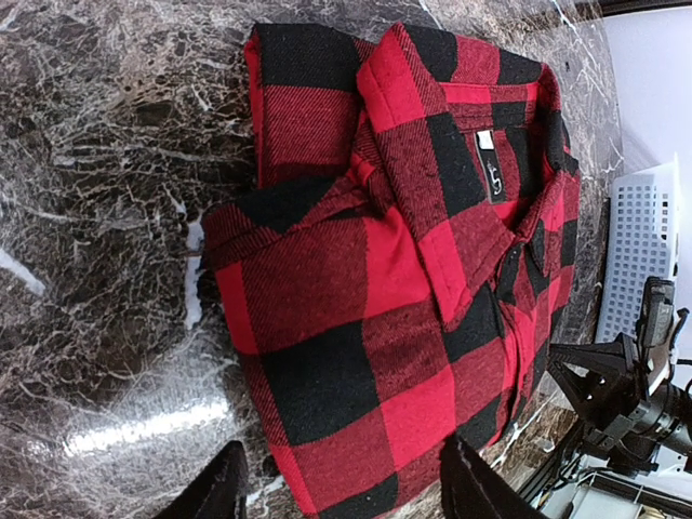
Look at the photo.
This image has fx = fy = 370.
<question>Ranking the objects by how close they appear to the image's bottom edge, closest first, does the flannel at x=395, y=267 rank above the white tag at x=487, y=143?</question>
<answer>Yes.</answer>
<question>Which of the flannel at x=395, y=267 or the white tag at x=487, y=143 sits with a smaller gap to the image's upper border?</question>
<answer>The white tag.</answer>
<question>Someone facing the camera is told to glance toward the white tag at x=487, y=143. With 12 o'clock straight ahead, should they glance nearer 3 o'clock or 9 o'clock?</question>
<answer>9 o'clock.</answer>
